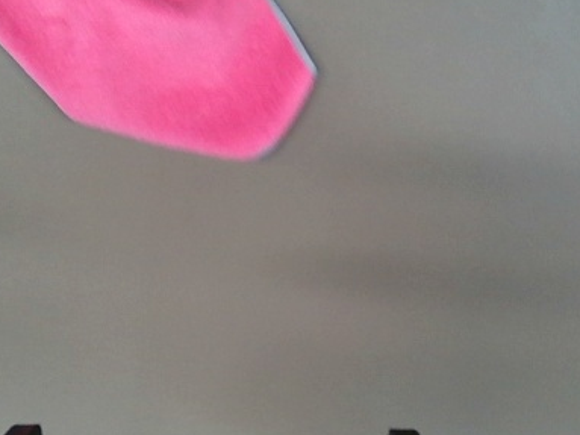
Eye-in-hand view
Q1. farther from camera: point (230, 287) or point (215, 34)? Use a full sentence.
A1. Between point (215, 34) and point (230, 287), the one that lies farther from the camera is point (230, 287).

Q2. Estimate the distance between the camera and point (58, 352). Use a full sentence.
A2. Relative to the camera, point (58, 352) sits at a depth of 0.545 meters.

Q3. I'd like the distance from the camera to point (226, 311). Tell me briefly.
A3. The picture puts point (226, 311) at a depth of 0.544 meters.

